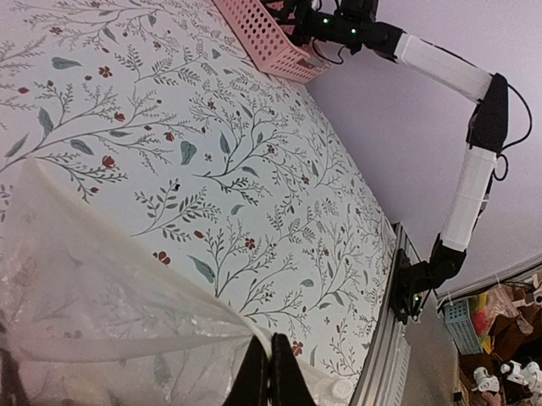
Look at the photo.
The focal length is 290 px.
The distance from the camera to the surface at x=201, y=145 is 305 millimetres.
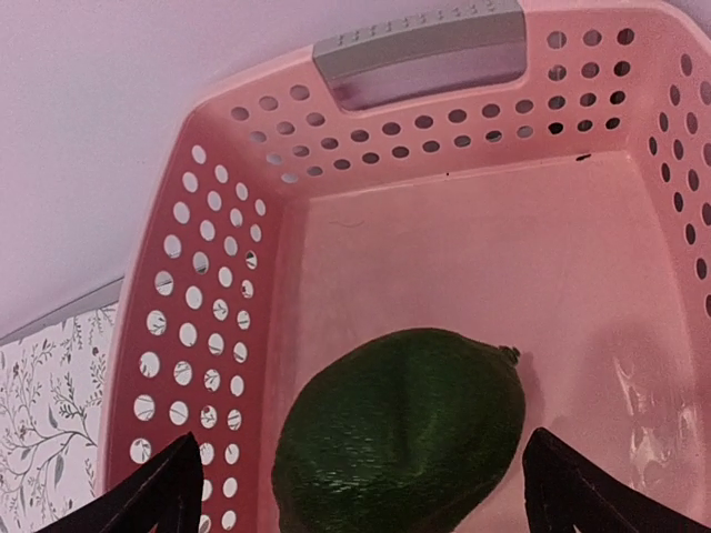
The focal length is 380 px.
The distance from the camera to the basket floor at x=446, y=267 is 162 millimetres.
